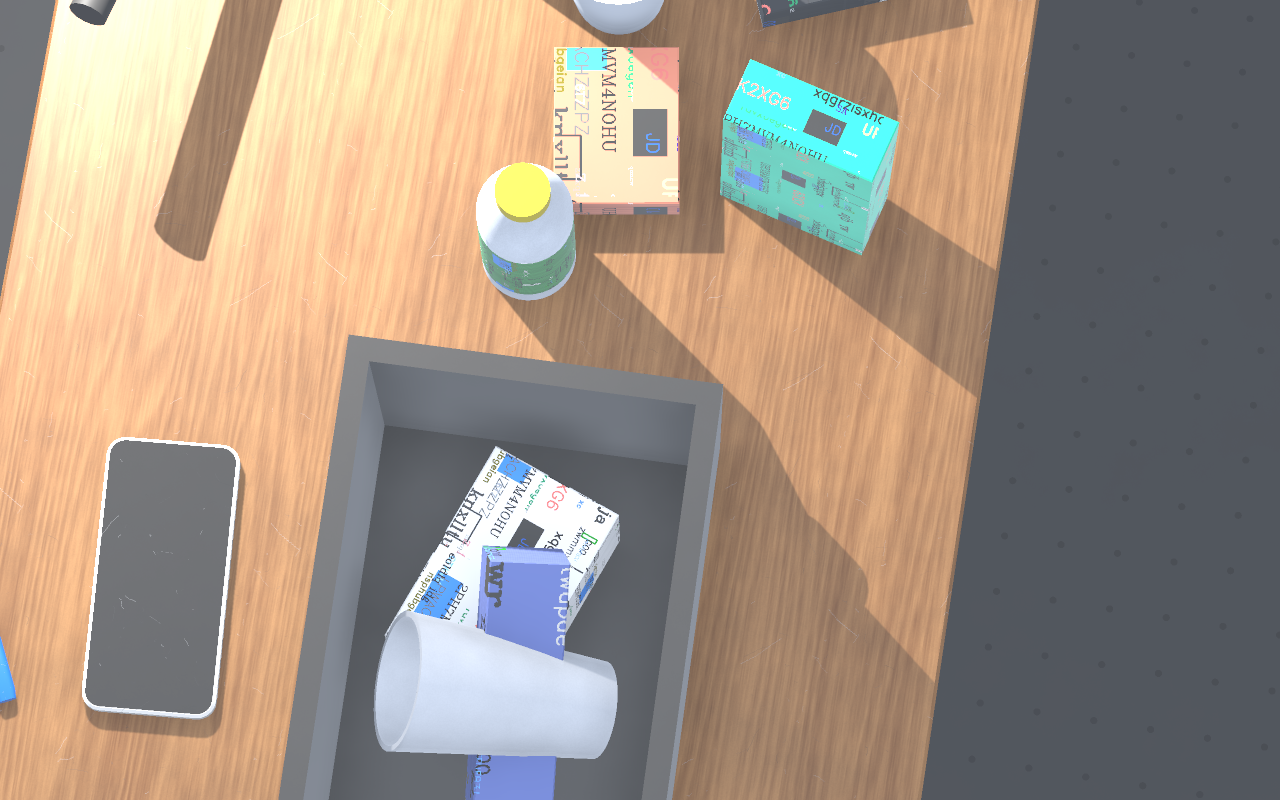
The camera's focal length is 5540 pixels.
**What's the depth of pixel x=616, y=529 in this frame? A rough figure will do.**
Close to 10 ft.

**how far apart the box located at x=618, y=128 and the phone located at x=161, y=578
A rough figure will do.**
1 ft

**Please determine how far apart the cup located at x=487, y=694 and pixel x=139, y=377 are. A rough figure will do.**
Looks like 1 ft.

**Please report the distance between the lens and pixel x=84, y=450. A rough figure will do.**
About 10 ft from the camera.

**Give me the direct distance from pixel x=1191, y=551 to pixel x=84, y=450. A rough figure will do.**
The distance is about 3 ft.

